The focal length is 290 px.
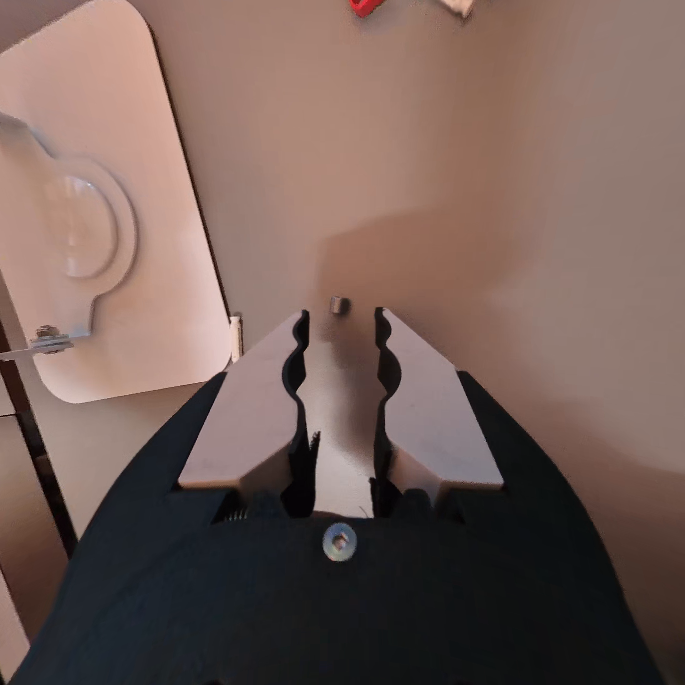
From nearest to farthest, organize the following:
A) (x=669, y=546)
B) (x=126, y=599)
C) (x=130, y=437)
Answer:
1. (x=126, y=599)
2. (x=669, y=546)
3. (x=130, y=437)

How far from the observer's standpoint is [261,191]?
16.7cm

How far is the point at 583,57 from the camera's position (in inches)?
5.04

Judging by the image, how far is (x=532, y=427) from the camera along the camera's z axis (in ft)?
0.53

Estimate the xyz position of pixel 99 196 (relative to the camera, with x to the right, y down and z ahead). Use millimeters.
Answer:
(-148, -89, 175)

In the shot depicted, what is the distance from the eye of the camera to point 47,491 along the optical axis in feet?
0.82

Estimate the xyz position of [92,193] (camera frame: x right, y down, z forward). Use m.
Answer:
(-0.153, -0.091, 0.176)

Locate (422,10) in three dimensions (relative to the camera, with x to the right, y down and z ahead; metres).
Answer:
(0.038, -0.158, 0.137)

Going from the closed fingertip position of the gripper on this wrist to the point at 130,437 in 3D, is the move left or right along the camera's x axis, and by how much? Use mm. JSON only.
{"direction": "left", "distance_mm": 161}

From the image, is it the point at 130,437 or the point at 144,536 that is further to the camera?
the point at 130,437

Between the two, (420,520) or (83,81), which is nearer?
(420,520)

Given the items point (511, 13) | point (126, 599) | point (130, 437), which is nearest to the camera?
point (126, 599)

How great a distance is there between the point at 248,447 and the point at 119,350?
0.620ft

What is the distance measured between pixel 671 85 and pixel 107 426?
37.9cm

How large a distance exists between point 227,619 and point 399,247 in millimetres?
155

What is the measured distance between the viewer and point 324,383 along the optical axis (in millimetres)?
180

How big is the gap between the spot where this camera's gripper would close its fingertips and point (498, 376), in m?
0.09

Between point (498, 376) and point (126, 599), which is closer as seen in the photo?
point (126, 599)

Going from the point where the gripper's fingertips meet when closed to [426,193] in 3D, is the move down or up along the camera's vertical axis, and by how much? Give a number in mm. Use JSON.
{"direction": "up", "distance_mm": 62}

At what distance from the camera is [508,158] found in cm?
14.0

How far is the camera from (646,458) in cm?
15.1

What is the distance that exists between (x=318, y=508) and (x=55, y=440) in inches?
8.75

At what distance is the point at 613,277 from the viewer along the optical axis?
14.0cm

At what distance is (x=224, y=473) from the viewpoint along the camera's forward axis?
0.06m

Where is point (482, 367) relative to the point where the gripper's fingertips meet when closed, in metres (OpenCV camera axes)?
(0.077, 0.029, 0.008)

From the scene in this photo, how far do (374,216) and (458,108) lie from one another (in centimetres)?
6.2

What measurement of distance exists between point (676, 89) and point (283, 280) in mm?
200
